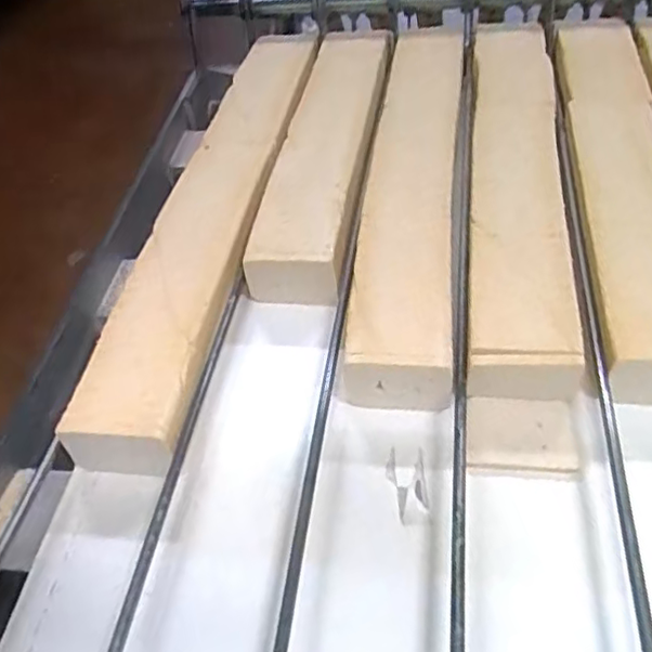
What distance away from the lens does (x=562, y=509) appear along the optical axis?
440 millimetres

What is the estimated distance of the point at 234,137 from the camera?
2.132 feet

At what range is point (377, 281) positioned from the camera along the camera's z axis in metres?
0.52

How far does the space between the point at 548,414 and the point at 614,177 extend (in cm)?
22.0

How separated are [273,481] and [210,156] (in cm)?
32.7

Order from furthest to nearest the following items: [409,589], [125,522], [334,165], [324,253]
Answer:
[334,165] → [324,253] → [125,522] → [409,589]

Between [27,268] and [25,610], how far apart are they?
203.2 centimetres

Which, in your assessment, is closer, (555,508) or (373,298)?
(555,508)

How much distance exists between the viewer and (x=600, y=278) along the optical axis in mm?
490

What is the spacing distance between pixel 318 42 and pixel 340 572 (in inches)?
22.59

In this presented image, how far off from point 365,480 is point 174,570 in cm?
13.8

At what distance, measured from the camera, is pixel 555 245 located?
0.52 m

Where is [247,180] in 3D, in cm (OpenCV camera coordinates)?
(-7.0, -13.1, 61.1)

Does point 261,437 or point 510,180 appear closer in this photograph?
point 261,437

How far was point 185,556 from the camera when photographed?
1.471 feet

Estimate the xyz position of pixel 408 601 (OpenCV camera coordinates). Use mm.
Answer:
(51, 169, 417)

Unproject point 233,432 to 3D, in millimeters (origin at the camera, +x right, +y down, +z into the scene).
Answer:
(-69, 80, 507)

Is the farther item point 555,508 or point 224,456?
point 224,456

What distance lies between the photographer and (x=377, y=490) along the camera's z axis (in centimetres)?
46.0

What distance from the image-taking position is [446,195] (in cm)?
56.5

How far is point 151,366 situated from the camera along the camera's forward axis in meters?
0.48

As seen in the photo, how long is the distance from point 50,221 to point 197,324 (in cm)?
203.1

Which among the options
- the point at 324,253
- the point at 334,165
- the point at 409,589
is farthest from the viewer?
the point at 334,165
